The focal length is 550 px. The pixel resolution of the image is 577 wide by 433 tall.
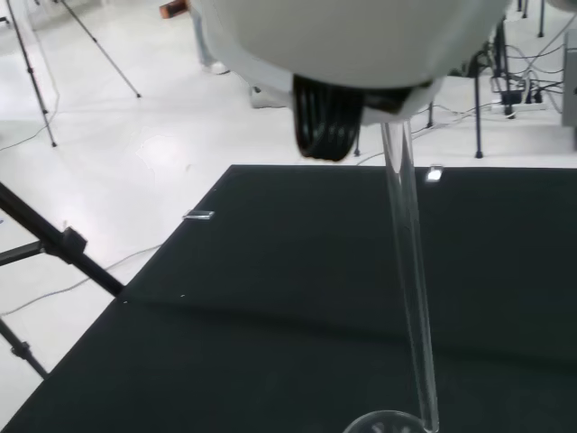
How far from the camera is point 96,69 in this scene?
412.8 cm

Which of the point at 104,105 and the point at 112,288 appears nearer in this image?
the point at 112,288

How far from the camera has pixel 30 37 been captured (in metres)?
5.052

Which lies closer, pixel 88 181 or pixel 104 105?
pixel 88 181

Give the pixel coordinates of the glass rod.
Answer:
(410, 289)

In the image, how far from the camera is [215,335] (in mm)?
610

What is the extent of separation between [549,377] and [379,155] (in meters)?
1.929

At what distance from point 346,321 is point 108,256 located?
1693mm

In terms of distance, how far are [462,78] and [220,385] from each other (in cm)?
266.3

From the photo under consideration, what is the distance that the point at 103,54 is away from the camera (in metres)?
4.428

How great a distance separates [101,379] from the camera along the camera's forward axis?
58.8 centimetres

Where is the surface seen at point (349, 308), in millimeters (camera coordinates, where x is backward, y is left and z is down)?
(-606, -64, 100)

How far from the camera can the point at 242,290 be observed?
2.180 feet

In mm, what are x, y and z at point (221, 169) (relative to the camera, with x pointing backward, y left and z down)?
(-2522, 320, -222)

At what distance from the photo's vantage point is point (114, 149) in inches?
115.05

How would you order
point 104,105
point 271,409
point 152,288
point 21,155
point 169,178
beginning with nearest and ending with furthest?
point 271,409
point 152,288
point 169,178
point 21,155
point 104,105

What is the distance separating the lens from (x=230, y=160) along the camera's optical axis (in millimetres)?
2575

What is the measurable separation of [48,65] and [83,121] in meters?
1.433
